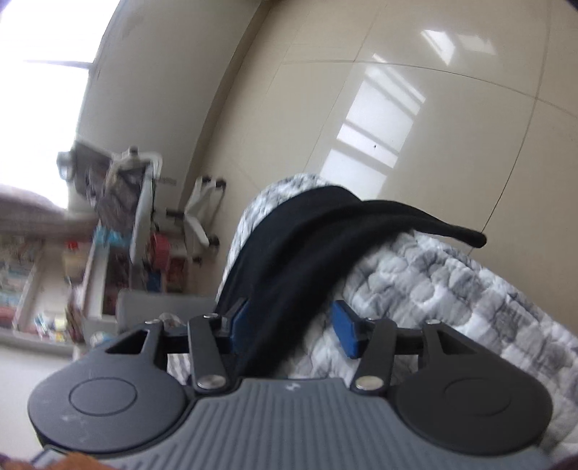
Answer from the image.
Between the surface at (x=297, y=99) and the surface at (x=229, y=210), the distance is 67.3 centimeters.
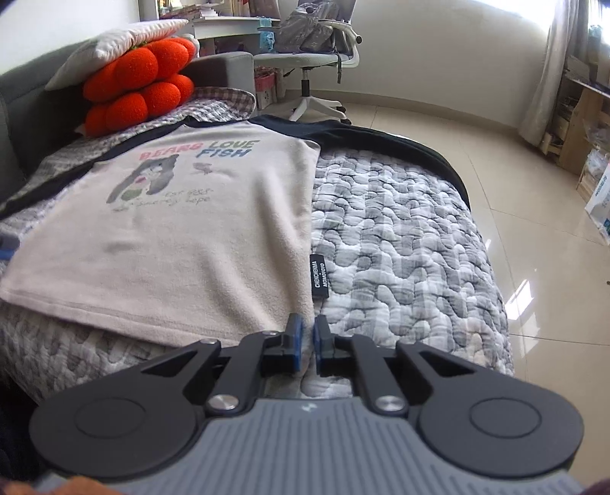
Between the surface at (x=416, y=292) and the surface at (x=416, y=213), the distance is 10.4 centimeters.
